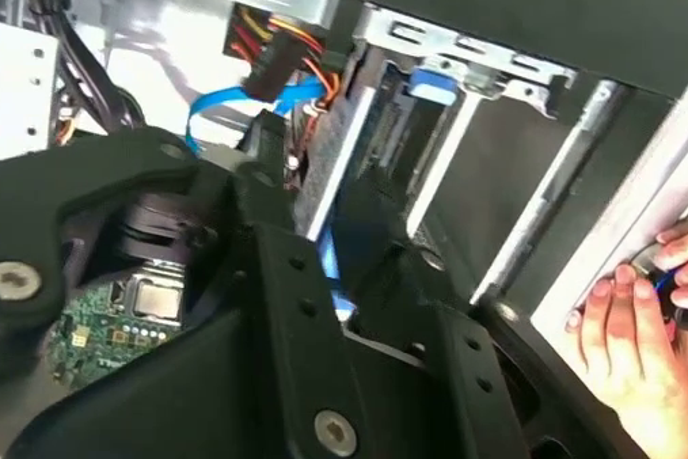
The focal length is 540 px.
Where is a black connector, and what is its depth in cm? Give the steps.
Location: (285, 52)
Edge pixels: (252, 98), (296, 36)
Apparent span = √((296 - 252)² + (98 - 36)²) = 76 px
Real span ≈ 2.4 cm
Distance from the camera = focal length × real span / apparent span = 540 × 2.4 / 76 = 17.1 cm
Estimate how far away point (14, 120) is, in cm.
19.9
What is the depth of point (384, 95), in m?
0.22
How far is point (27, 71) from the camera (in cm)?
19.0
